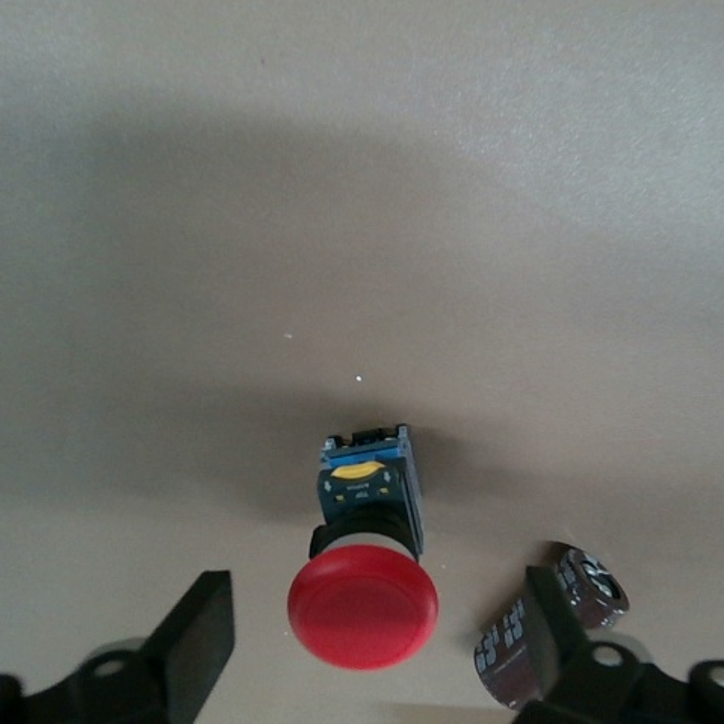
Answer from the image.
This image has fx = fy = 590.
Q: Report fingertip-to-red button located at <362, 605> range.
A: 2.0 centimeters
